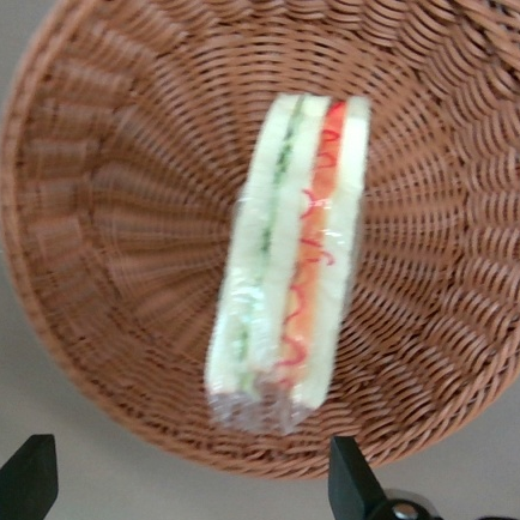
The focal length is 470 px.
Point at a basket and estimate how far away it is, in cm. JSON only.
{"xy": [108, 240], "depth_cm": 29.4}
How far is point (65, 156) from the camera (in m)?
0.27
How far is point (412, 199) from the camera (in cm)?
25.5
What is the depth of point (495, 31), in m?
0.19
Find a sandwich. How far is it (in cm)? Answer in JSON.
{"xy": [295, 262], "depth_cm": 18.8}
